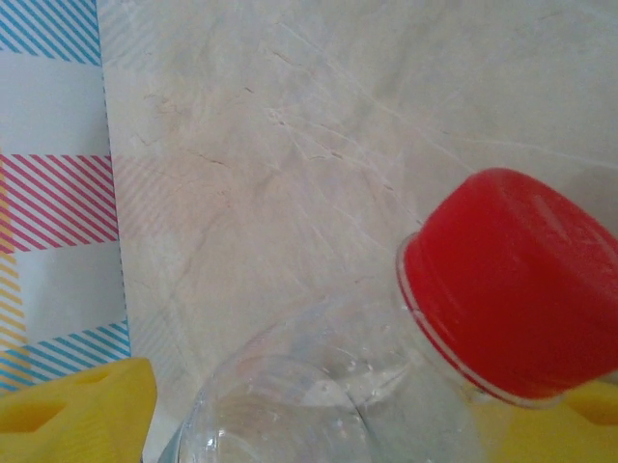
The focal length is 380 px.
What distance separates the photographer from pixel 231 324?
0.646 ft

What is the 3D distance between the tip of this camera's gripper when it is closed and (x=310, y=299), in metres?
0.05

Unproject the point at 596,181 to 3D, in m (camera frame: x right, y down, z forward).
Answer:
(0.058, -0.010, 0.075)

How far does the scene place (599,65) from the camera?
7.2 cm

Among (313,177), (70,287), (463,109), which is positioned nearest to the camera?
(463,109)

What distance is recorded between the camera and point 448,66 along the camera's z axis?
0.10 m

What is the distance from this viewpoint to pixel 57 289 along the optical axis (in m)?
0.36

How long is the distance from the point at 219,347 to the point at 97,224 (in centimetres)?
24.2

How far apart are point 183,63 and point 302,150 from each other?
0.359 feet

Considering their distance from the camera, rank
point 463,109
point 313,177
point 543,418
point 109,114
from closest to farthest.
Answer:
point 543,418, point 463,109, point 313,177, point 109,114

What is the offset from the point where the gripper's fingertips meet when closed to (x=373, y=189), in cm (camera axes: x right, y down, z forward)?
(2.0, -4.8, 2.5)

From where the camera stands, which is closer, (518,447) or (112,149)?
(518,447)

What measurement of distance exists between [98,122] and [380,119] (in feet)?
1.16

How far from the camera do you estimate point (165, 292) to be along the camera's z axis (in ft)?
0.87

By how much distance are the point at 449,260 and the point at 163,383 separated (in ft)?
0.97

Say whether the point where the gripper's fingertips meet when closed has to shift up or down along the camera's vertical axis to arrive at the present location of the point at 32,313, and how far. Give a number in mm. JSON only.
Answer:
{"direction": "down", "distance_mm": 39}

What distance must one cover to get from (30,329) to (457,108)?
15.83 inches

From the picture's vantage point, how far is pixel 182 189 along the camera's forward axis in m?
0.22

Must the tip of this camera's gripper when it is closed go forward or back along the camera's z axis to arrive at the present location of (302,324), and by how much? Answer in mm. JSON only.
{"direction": "forward", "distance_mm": 54}

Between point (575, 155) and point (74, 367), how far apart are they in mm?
436

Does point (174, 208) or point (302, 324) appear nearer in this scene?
point (302, 324)

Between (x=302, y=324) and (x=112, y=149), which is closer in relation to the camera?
(x=302, y=324)

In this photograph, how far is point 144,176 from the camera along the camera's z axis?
27.0cm

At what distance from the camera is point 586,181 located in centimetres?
7.6

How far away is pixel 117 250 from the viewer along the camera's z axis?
392 mm

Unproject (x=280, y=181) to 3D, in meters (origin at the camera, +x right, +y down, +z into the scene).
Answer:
(-0.010, -0.020, 0.152)

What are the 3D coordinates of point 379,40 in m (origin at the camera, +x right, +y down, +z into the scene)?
(0.022, -0.056, 0.109)
